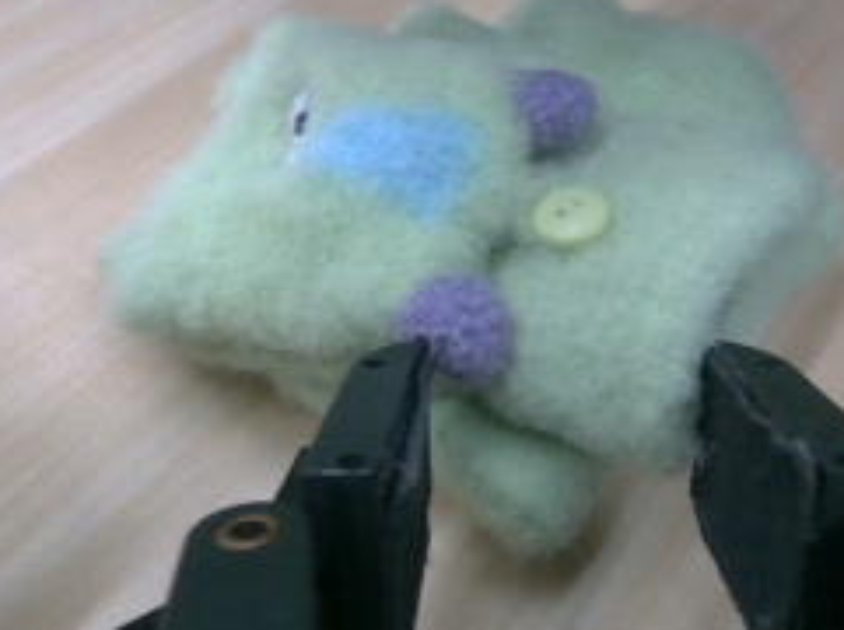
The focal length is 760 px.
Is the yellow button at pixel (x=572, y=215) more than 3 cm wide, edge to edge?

nope

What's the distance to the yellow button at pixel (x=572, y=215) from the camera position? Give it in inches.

4.6 in

